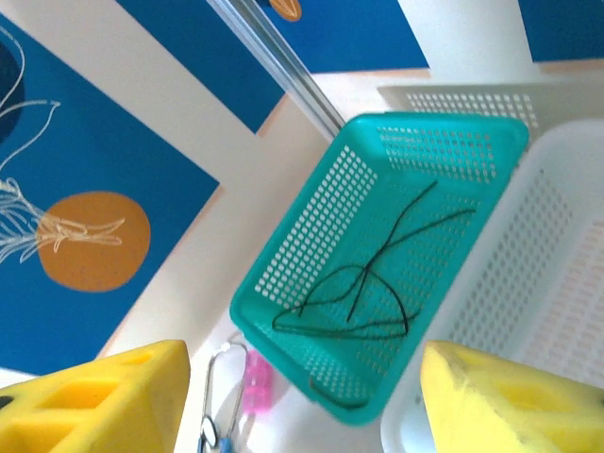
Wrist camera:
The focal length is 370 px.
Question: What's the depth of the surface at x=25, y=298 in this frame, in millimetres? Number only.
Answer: 528

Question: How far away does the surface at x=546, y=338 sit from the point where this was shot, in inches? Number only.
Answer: 13.8

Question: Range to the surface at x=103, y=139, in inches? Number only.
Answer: 20.9

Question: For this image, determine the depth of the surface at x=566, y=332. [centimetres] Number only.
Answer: 34.5

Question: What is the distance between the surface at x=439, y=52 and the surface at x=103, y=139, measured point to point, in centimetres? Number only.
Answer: 46.6

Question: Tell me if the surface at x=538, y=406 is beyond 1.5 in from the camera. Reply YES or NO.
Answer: YES.

